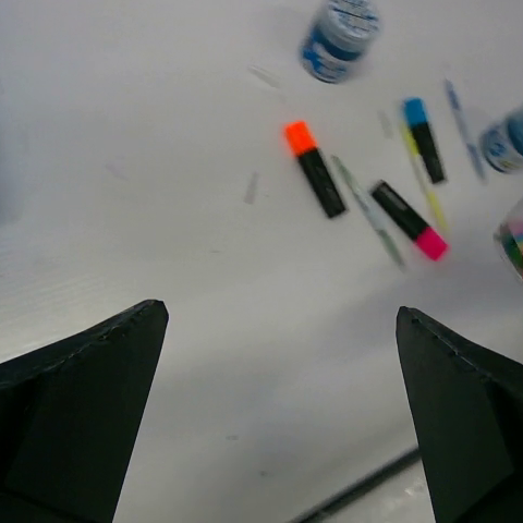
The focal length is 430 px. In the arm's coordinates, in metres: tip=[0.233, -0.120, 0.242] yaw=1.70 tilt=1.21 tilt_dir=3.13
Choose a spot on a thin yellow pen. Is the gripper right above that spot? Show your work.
Thin yellow pen: pixel (410, 142)
Where the gripper would land: (189, 361)
Error right in the image ≈ 0.230 m
Error up in the image ≈ 0.259 m
Image right, in the arm's axes = (cos(yaw), sin(yaw)) = (cos(1.70), sin(1.70)) = (-0.129, 0.992)
Image up, in the arm's axes = (-sin(yaw), cos(yaw)) = (-0.992, -0.129)
Move = error right × image right + error up × image up = 0.230 × (-0.129, 0.992) + 0.259 × (-0.992, -0.129) = (-0.287, 0.195) m
Target = tip + move = (0.233, -0.120) + (-0.287, 0.195) = (-0.054, 0.075) m
Length of the move = √((-0.287)² + 0.195²) = 0.347 m
Lined up (within 0.02 m)? 0.347 ≥ 0.02, so no
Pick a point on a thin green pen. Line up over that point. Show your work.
Thin green pen: pixel (374, 217)
Where the gripper would land: (189, 361)
Error right in the image ≈ 0.180 m
Error up in the image ≈ 0.158 m
Image right, in the arm's axes = (cos(yaw), sin(yaw)) = (cos(1.70), sin(1.70)) = (-0.129, 0.992)
Image up, in the arm's axes = (-sin(yaw), cos(yaw)) = (-0.992, -0.129)
Move = error right × image right + error up × image up = 0.180 × (-0.129, 0.992) + 0.158 × (-0.992, -0.129) = (-0.180, 0.158) m
Target = tip + move = (0.233, -0.120) + (-0.180, 0.158) = (0.053, 0.038) m
Length of the move = √((-0.180)² + 0.158²) = 0.240 m
Lined up before moving (within 0.02 m)? 0.240 ≥ 0.02, so no
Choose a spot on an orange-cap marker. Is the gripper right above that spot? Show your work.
Orange-cap marker: pixel (303, 146)
Where the gripper would land: (189, 361)
Error right in the image ≈ 0.091 m
Error up in the image ≈ 0.214 m
Image right, in the arm's axes = (cos(yaw), sin(yaw)) = (cos(1.70), sin(1.70)) = (-0.129, 0.992)
Image up, in the arm's axes = (-sin(yaw), cos(yaw)) = (-0.992, -0.129)
Move = error right × image right + error up × image up = 0.091 × (-0.129, 0.992) + 0.214 × (-0.992, -0.129) = (-0.224, 0.063) m
Target = tip + move = (0.233, -0.120) + (-0.224, 0.063) = (0.009, -0.057) m
Length of the move = √((-0.224)² + 0.063²) = 0.233 m
Lined up (within 0.02 m)? 0.233 ≥ 0.02, so no
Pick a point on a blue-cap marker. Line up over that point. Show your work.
Blue-cap marker: pixel (415, 113)
Where the gripper would land: (189, 361)
Error right in the image ≈ 0.232 m
Error up in the image ≈ 0.291 m
Image right, in the arm's axes = (cos(yaw), sin(yaw)) = (cos(1.70), sin(1.70)) = (-0.129, 0.992)
Image up, in the arm's axes = (-sin(yaw), cos(yaw)) = (-0.992, -0.129)
Move = error right × image right + error up × image up = 0.232 × (-0.129, 0.992) + 0.291 × (-0.992, -0.129) = (-0.319, 0.193) m
Target = tip + move = (0.233, -0.120) + (-0.319, 0.193) = (-0.086, 0.073) m
Length of the move = √((-0.319)² + 0.193²) = 0.373 m
Lined up before moving (within 0.02 m)? 0.373 ≥ 0.02, so no
